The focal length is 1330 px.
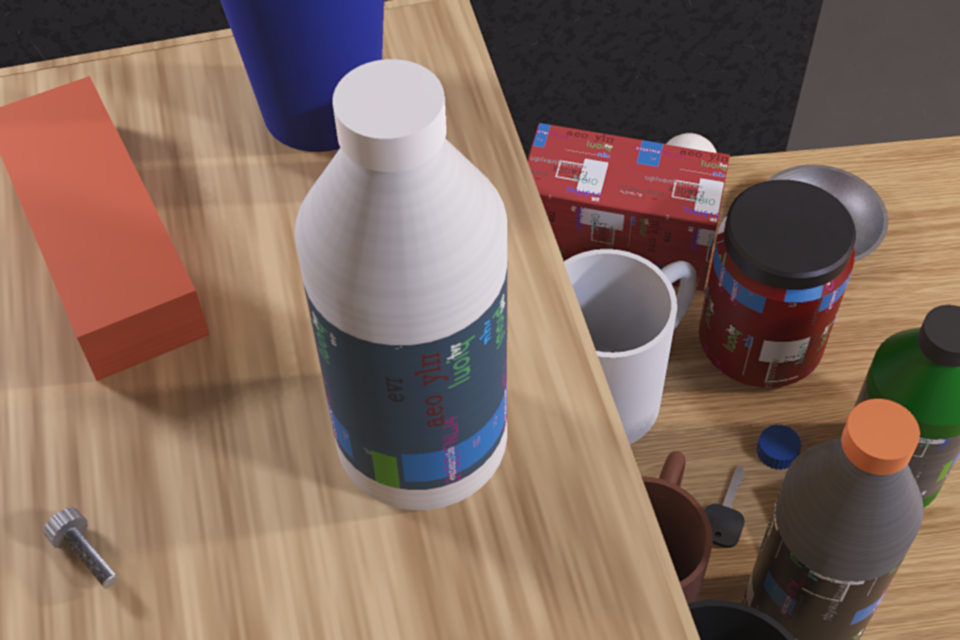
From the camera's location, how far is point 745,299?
29.71 inches

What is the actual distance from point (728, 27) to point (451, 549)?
909mm

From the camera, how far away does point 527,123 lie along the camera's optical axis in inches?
52.92

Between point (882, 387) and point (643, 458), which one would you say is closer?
point (882, 387)

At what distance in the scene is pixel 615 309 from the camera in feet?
2.622

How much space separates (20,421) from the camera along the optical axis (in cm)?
50.5

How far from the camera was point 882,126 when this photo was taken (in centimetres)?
187.1

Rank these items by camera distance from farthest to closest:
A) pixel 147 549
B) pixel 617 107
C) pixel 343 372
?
pixel 617 107 > pixel 147 549 > pixel 343 372

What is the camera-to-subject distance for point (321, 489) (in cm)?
48.6

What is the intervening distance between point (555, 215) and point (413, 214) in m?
0.474

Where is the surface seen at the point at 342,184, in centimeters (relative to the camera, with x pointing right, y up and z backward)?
(-3.9, 3.8, -37.3)

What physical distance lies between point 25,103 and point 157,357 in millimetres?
132

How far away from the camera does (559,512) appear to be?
479mm

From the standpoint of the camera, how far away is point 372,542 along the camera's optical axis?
473 millimetres

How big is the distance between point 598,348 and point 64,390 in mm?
398

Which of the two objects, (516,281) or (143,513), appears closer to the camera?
(143,513)

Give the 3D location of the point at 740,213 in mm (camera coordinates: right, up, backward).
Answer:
(148, 60, -754)
